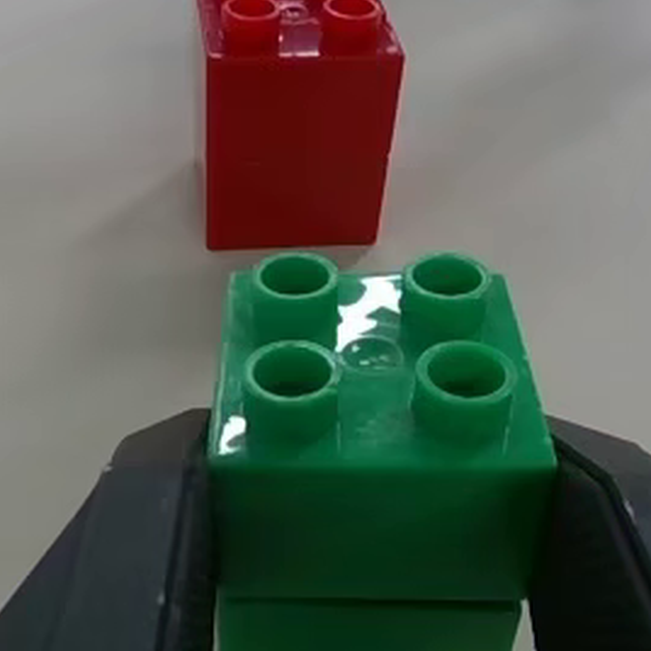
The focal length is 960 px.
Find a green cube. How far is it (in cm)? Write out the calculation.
Pixel: (372, 453)
Edges: (210, 427), (545, 427)
Span in the image = 545 − 210 = 335 px
Actual span ≈ 3.1 cm
Distance = focal length × actual span / span in the image = 960 × 3.1 / 335 = 8.9 cm
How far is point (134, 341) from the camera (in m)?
0.16
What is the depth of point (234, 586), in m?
0.10
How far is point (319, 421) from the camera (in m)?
0.09
